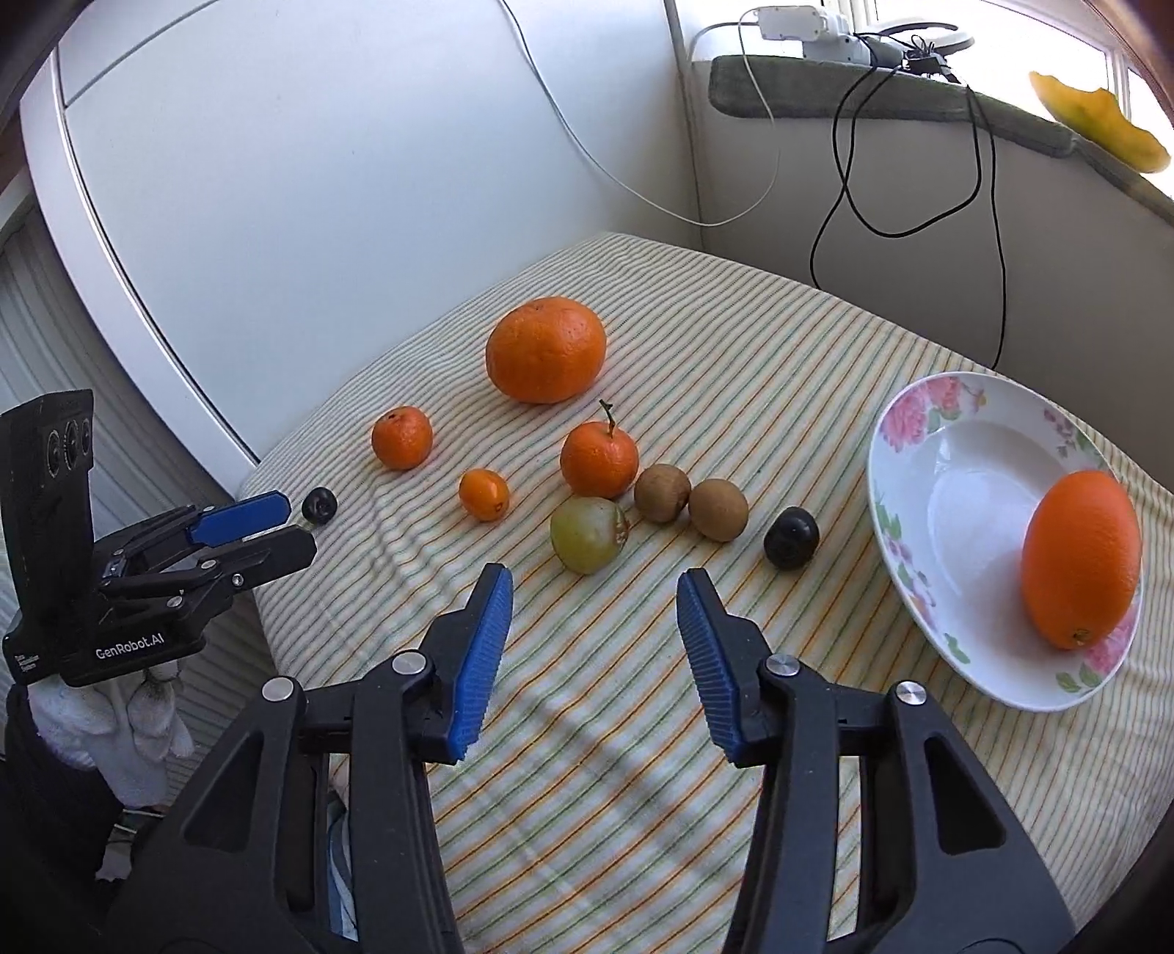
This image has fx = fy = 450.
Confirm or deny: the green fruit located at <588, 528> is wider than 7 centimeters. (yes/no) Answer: No
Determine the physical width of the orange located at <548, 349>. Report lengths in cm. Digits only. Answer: 6.9
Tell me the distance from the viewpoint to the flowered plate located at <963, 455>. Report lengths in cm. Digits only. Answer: 17.2
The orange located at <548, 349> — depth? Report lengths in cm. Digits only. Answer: 24.0
